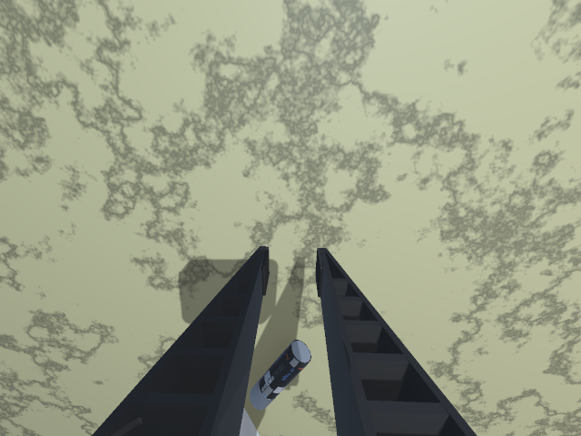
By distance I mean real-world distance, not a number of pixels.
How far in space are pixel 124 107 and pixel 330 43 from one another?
0.358ft

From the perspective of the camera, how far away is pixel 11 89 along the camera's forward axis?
0.388ft

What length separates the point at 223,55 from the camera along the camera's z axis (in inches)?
4.34

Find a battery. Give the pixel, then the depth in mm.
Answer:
[280,374], 169 mm

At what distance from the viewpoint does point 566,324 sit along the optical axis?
165mm

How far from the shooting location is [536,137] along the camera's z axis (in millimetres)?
120

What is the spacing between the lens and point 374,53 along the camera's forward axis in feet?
0.355

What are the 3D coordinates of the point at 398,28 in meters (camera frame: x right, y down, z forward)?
(0.050, -0.086, 0.105)

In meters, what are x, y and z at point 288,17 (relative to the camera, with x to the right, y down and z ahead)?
(-0.001, -0.091, 0.104)

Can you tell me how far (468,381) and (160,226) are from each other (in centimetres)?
26.9

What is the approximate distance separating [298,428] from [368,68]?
0.981ft

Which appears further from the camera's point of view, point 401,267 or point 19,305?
point 19,305

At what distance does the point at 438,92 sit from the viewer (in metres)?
0.113

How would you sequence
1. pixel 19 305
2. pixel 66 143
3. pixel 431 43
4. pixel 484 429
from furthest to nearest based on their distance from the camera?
pixel 484 429 → pixel 19 305 → pixel 66 143 → pixel 431 43

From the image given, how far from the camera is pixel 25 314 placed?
17.7 centimetres

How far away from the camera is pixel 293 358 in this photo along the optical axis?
0.163 meters

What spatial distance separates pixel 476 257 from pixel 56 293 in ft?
0.962

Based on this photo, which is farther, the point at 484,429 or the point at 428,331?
the point at 484,429
